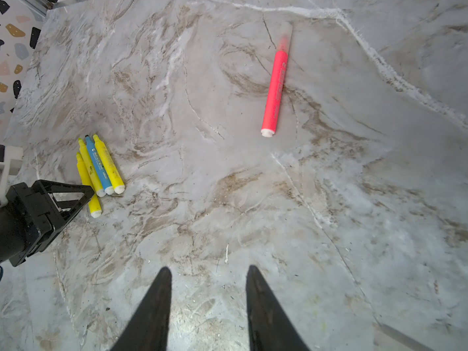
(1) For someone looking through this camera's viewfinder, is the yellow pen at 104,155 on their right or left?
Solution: left
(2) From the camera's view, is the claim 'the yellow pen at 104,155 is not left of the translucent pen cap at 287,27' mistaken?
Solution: yes
